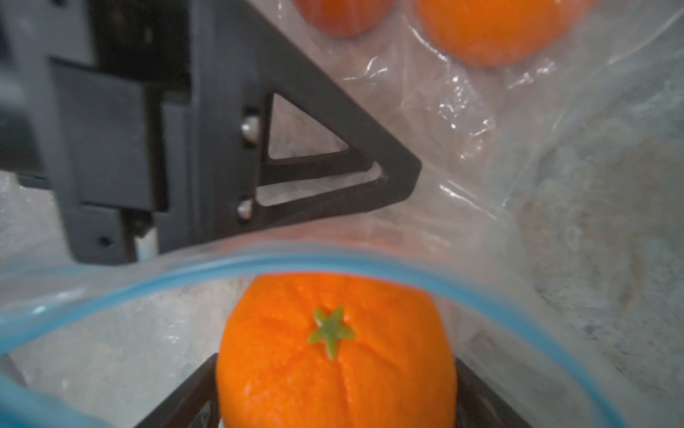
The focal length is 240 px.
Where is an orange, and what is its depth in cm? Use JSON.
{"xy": [355, 366], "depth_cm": 6.2}
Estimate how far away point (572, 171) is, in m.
0.114
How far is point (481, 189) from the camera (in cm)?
12.4
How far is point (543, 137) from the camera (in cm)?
12.0
